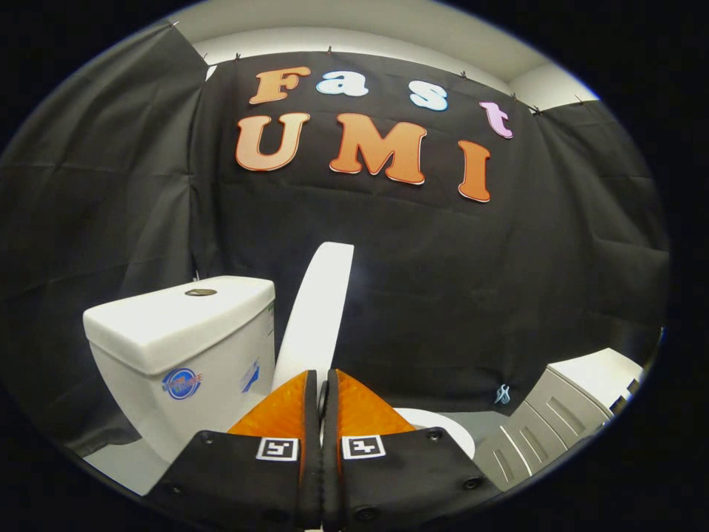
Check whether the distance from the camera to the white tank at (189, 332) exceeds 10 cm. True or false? True.
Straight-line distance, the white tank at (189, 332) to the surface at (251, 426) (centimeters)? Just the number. 17.7
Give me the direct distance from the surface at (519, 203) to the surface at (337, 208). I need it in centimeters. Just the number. 90.0
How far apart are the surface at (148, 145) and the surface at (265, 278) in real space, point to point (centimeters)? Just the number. 92.9
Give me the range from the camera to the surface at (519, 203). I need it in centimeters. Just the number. 95.8
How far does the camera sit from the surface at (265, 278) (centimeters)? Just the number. 101.3
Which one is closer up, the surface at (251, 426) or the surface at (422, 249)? surface at (251, 426)
